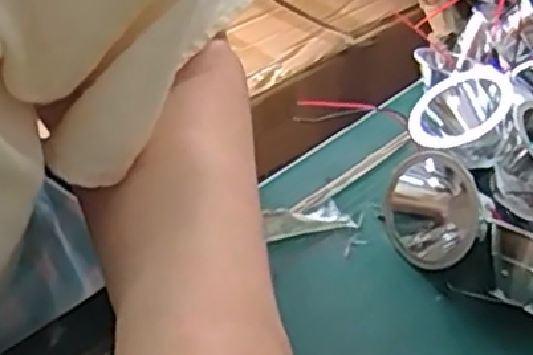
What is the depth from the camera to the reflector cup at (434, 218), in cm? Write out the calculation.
Edges: (434, 151), (434, 272)
Actual size across the view ~ 4.7 cm
Size in pixels = 272 - 151 = 121 px
Focal length ~ 820 px
Depth = focal length * actual size / size in pixels = 820 * 4.7 / 121 = 31.9 cm
